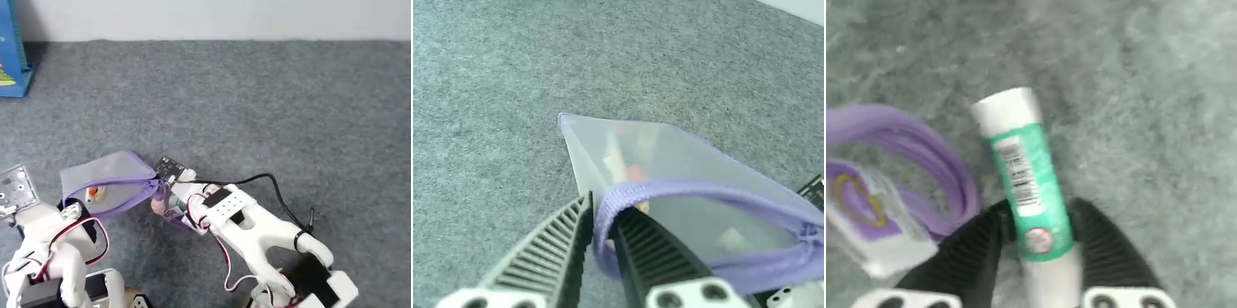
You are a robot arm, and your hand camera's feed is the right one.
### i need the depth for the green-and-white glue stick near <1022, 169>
From the lens, the green-and-white glue stick near <1022, 169> is about 10.4 centimeters away.

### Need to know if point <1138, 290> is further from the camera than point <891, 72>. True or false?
False

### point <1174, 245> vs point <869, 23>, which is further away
Ranking point <1174, 245> and point <869, 23> by depth, the farther comes out as point <1174, 245>.

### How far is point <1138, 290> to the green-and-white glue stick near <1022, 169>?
The real-world distance between point <1138, 290> and the green-and-white glue stick near <1022, 169> is approximately 5.2 centimeters.

